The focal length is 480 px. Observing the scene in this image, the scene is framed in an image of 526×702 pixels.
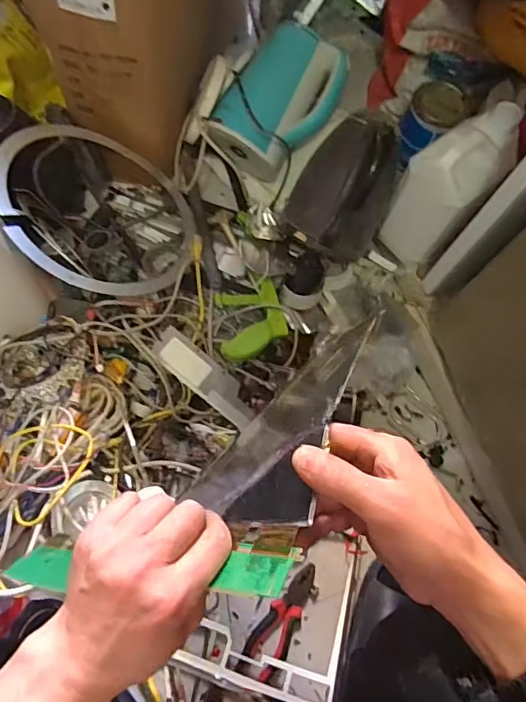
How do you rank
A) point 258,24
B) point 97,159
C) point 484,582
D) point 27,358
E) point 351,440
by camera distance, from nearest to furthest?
point 484,582, point 351,440, point 27,358, point 97,159, point 258,24

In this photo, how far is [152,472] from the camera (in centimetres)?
76.5

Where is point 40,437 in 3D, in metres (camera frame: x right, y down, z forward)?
(-0.322, 0.124, 0.674)

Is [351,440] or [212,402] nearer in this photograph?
[351,440]

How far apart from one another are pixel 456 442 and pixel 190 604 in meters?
0.680

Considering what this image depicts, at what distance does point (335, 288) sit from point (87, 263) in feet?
1.438

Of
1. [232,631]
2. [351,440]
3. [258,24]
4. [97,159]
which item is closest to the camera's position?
[351,440]

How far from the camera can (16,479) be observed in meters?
0.659

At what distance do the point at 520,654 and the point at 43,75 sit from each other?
43.27 inches

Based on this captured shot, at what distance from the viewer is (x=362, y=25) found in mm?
1043

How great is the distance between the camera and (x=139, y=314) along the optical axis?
0.784 meters

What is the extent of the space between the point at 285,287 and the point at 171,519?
23.11 inches

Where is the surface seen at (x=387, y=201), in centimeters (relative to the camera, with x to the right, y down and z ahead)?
(20.4, -24.6, 80.4)

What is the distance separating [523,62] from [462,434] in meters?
0.600

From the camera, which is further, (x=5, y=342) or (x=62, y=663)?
(x=5, y=342)

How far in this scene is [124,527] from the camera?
11.19 inches

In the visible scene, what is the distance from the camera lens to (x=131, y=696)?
651 millimetres

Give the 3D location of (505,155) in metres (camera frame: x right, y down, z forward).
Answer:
(0.337, -0.272, 0.689)

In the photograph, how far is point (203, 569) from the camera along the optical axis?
10.72 inches

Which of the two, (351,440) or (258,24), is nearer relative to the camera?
(351,440)

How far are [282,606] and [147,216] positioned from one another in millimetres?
681

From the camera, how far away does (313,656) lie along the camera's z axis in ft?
2.303

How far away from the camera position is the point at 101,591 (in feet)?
0.849
